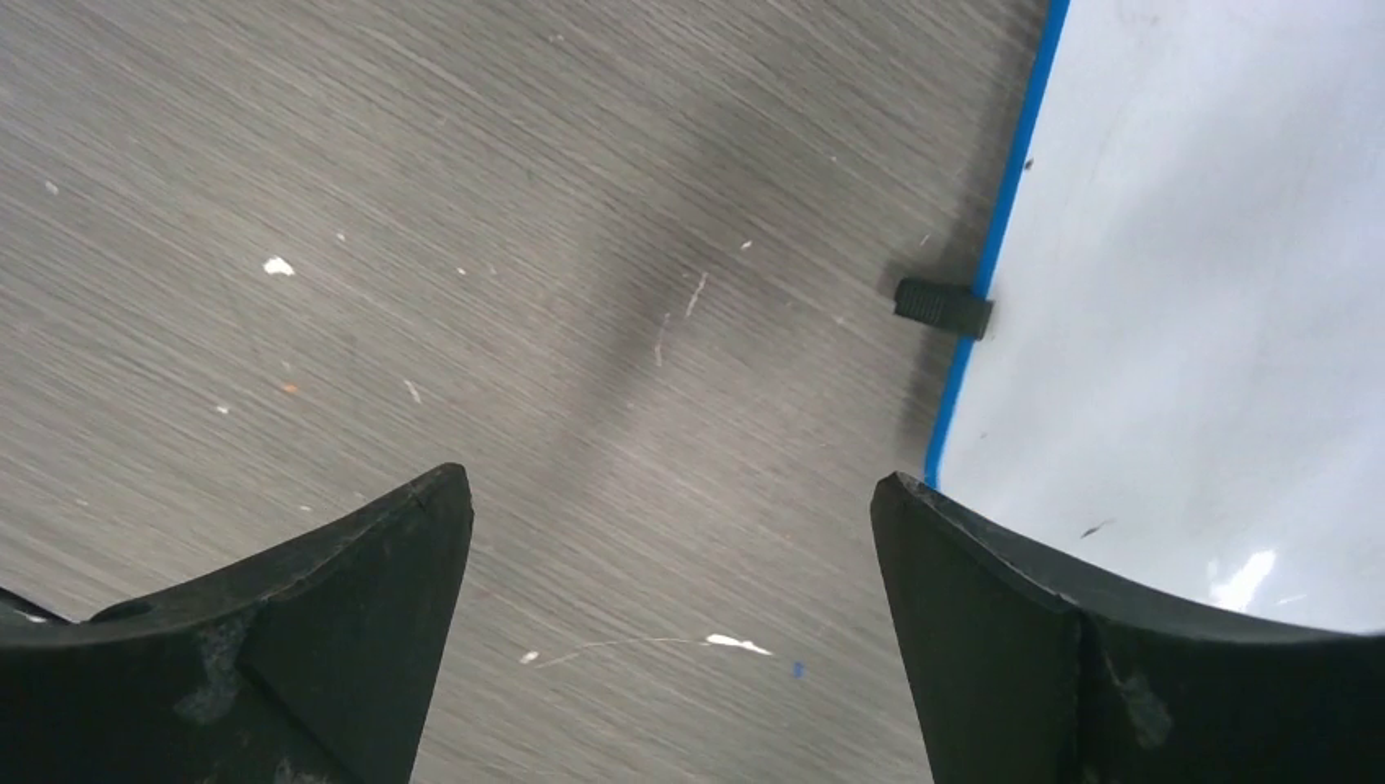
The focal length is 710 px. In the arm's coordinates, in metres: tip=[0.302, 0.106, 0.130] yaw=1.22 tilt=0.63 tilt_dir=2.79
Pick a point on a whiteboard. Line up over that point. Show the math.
Whiteboard: pixel (1162, 432)
Spot straight below the gripper: (673, 371)
Gap right in the image ≈ 0.186 m
Gap up in the image ≈ -0.023 m
Image right, in the arm's axes = (cos(yaw), sin(yaw)) = (cos(1.22), sin(1.22)) = (0.344, 0.939)
Image up, in the arm's axes = (-sin(yaw), cos(yaw)) = (-0.939, 0.344)
Move = gap right · image right + gap up · image up = 0.186 · (0.344, 0.939) + (-0.023) · (-0.939, 0.344) = (0.086, 0.167) m
New position = tip + move = (0.302, 0.106) + (0.086, 0.167) = (0.388, 0.273) m
Length of the move = √(0.086² + 0.167²) = 0.188 m
Lined up already (within 0.02 m)? 0.188 ≥ 0.02, so no
